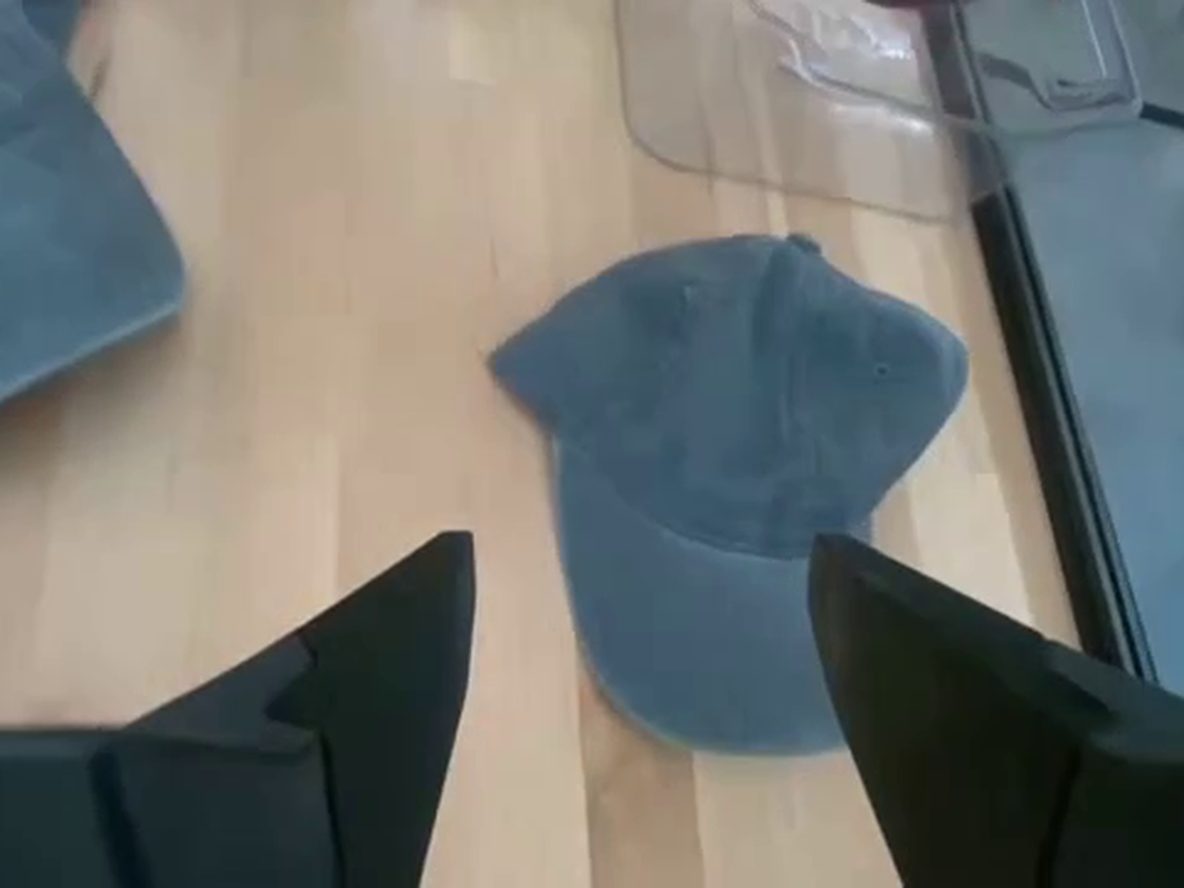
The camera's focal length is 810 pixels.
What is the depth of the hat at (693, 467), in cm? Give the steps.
Real size ~ 20.1 cm
Edges: (614, 698), (774, 237)
Size in pixels = sqrt((774 - 614)**2 + (698 - 237)**2) = 488 px
Depth = focal length * real size / size in pixels = 810 * 20.1 / 488 = 33.4 cm
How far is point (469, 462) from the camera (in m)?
0.327
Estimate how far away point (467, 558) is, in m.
0.100
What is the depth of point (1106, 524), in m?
0.434
